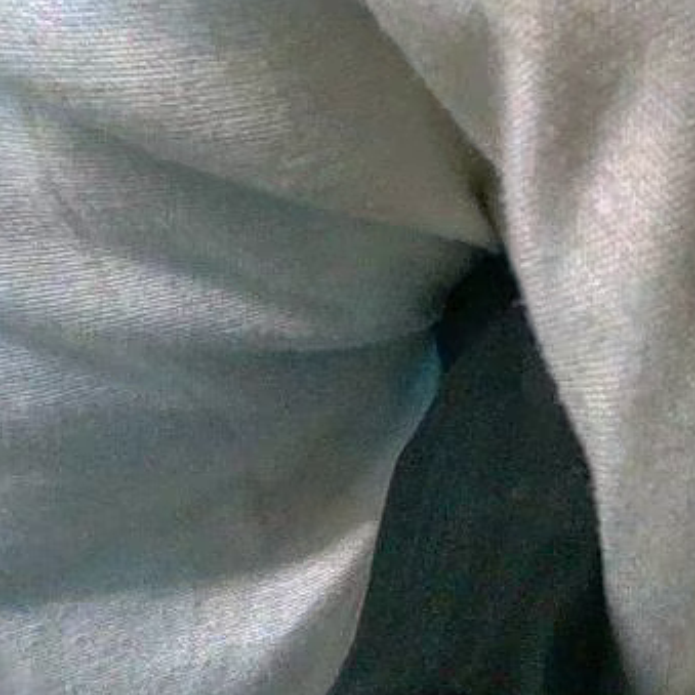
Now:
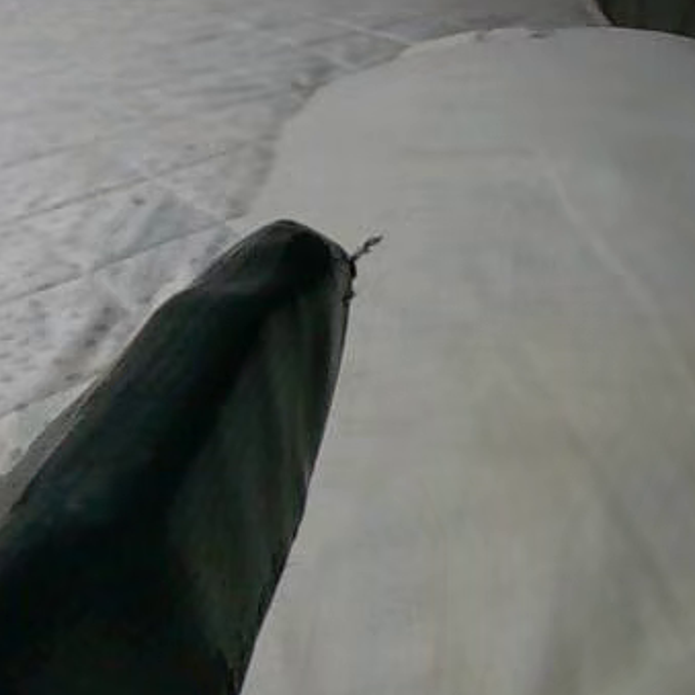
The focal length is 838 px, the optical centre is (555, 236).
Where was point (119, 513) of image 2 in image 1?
on the gripper
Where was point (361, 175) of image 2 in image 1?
out of view
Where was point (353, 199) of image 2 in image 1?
out of view
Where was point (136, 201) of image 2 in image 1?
out of view
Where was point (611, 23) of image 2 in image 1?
out of view
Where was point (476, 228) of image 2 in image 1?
out of view
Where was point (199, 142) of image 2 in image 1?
out of view
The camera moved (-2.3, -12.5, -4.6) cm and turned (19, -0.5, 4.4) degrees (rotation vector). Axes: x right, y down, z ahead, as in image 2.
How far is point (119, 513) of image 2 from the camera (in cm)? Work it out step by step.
Match in image 1: it moves with the camera, so can't triangulate
Depth by eye ≈ 5.5 cm
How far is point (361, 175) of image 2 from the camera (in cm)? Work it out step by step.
Match in image 1: out of view, so can't triangulate
Depth by eye ≈ 33.2 cm
